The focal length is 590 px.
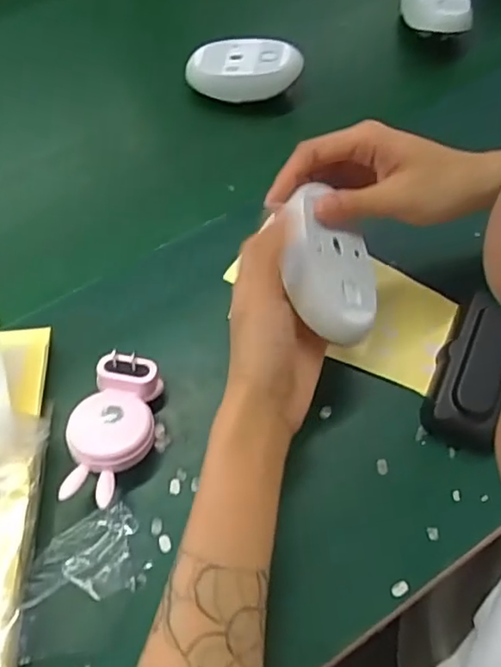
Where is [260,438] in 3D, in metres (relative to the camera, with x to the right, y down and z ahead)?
(0.005, 0.056, 0.319)

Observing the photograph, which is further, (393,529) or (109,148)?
(109,148)

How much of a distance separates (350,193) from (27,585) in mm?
292

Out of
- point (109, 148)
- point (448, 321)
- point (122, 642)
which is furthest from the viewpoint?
point (109, 148)

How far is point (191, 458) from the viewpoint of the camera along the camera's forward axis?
1.274 feet

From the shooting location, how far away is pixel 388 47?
1.043 meters

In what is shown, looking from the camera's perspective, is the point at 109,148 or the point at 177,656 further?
the point at 109,148

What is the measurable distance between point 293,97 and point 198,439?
322 mm

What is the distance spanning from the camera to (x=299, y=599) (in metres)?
0.352

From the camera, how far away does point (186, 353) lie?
1.380 feet

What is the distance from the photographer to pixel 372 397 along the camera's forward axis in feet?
1.329

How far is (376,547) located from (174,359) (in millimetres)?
177

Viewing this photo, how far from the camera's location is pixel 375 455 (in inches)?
15.31

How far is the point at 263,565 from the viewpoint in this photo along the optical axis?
314mm

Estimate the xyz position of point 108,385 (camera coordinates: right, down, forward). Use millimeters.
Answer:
(-91, 34, 386)

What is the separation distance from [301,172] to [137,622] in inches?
10.95

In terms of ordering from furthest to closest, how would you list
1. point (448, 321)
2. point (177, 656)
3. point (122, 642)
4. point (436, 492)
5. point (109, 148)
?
1. point (109, 148)
2. point (448, 321)
3. point (436, 492)
4. point (122, 642)
5. point (177, 656)

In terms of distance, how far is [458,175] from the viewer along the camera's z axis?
0.351 metres

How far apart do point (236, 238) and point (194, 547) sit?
0.772ft

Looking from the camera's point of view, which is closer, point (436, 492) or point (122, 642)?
point (122, 642)

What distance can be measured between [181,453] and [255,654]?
128 millimetres

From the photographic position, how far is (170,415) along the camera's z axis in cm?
40.0

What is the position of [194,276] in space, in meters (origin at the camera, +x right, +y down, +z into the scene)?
(-0.043, -0.043, 0.451)
